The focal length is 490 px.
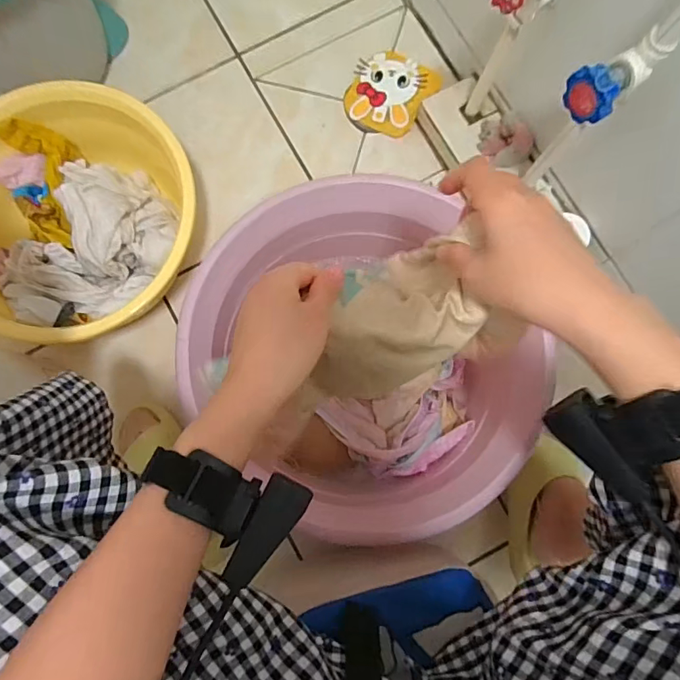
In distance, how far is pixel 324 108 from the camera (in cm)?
88.4

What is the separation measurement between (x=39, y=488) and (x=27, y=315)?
45.7 centimetres

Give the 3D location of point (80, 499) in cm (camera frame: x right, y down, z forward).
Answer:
(-16.5, 10.2, 28.8)

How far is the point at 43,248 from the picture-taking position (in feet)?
2.133

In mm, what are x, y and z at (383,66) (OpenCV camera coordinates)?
(70, -470, 906)

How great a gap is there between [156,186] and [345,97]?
1.194 ft

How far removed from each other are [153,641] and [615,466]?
0.280 meters

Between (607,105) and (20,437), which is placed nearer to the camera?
(20,437)

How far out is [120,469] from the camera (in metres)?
0.308

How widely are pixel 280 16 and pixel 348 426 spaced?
2.476 ft

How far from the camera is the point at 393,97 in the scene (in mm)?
894

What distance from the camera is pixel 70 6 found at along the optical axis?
0.760m

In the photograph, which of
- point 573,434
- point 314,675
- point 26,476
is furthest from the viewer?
point 314,675

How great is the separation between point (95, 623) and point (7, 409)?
237 millimetres

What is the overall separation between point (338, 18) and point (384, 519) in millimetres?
853

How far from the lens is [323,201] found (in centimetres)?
67.1

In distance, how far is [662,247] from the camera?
0.698 metres

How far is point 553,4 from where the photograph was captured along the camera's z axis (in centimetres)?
66.9

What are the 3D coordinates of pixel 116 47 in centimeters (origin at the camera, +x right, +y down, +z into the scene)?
(-38.6, -49.7, 85.5)

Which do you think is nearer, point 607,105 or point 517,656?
point 517,656

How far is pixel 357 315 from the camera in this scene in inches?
14.22

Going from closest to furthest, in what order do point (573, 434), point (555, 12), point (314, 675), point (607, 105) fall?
point (573, 434) < point (314, 675) < point (607, 105) < point (555, 12)

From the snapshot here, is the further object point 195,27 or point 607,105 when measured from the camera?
point 195,27
